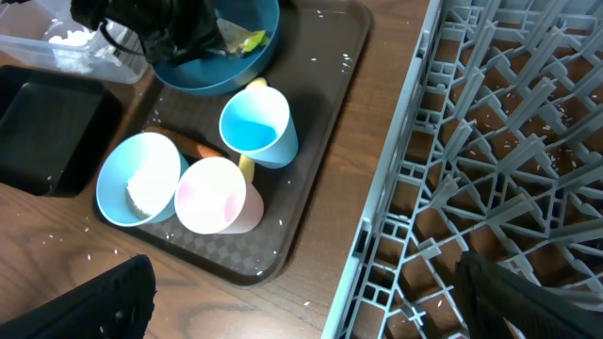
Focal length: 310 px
Q: Is the rack @ 490,141 sitting left or right of the fingertips?
A: Right
Q: How much further along its pointing direction must the tool tip go to reach the level of the rack @ 490,141? Measure in mm.
A: 241 mm
